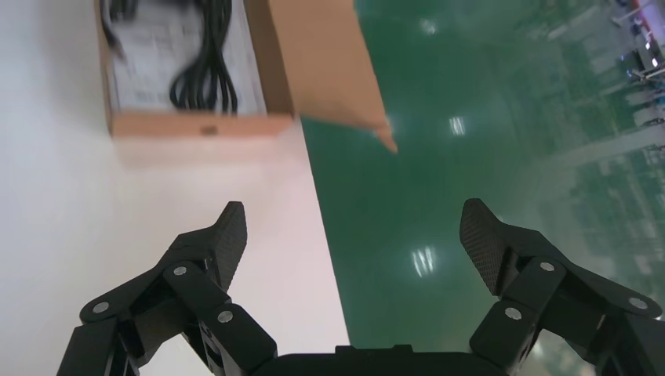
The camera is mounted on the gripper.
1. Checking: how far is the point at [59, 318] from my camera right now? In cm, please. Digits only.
26.0
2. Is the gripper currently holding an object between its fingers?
No, it is empty.
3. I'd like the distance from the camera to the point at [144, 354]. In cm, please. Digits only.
9.5
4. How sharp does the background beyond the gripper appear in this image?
Noticeably blurred.
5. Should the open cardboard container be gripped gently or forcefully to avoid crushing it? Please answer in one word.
Gently
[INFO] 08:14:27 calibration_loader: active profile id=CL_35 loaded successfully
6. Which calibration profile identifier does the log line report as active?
CL_35
